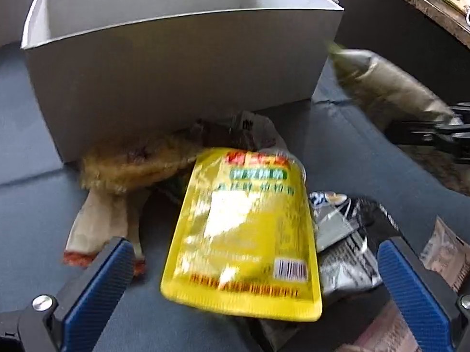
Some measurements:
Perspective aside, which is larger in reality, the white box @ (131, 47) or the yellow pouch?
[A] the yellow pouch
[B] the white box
[B]

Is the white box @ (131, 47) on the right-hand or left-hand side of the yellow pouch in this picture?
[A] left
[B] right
[A]

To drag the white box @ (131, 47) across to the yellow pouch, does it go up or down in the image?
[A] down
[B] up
[A]

